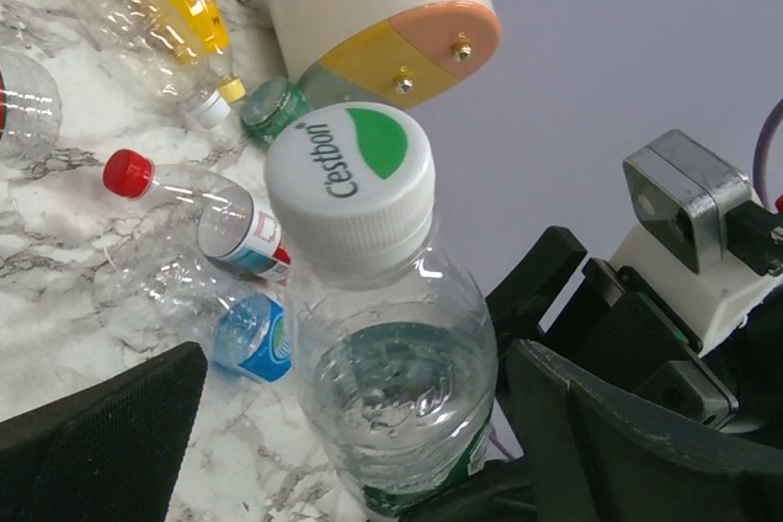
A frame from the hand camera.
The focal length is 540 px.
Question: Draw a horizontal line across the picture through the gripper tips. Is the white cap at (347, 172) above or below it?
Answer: above

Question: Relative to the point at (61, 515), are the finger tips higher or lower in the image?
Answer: higher

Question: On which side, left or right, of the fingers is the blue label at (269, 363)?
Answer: left

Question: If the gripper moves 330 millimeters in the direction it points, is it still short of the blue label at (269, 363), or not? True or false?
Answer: false

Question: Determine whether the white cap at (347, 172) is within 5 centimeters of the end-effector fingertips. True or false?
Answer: false

